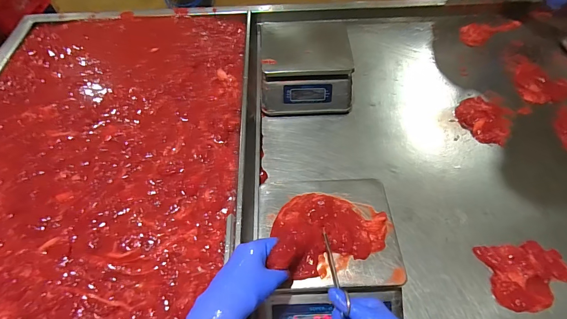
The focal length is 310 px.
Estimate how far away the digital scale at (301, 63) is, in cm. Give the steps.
Edge pixels: (261, 69), (354, 69)
Actual size: about 25.0 cm
Apparent size = 354 - 261 = 93 px
Depth = focal length * actual size / apparent size = 310 * 25.0 / 93 = 83.3 cm
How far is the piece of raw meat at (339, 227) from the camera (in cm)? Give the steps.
Edge pixels: (270, 235), (386, 235)
Actual size: about 17.7 cm
Apparent size = 386 - 270 = 116 px
Depth = focal length * actual size / apparent size = 310 * 17.7 / 116 = 47.3 cm
